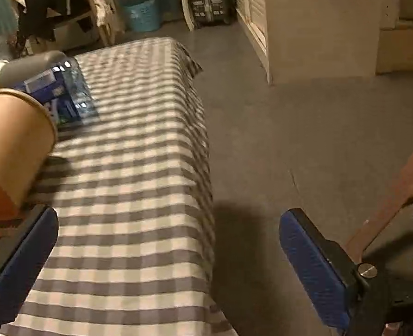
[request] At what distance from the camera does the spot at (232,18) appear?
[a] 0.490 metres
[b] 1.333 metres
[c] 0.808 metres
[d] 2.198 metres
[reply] [d] 2.198 metres
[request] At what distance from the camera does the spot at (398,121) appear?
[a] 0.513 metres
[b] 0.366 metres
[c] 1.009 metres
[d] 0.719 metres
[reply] [c] 1.009 metres
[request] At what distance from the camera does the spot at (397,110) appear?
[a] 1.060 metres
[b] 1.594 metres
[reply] [a] 1.060 metres
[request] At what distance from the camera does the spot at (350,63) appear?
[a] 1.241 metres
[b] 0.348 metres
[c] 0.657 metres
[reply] [a] 1.241 metres
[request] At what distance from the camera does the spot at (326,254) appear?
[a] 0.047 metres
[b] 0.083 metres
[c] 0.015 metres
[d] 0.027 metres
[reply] [b] 0.083 metres
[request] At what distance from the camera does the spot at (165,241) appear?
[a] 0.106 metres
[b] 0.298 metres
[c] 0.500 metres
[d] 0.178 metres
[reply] [d] 0.178 metres
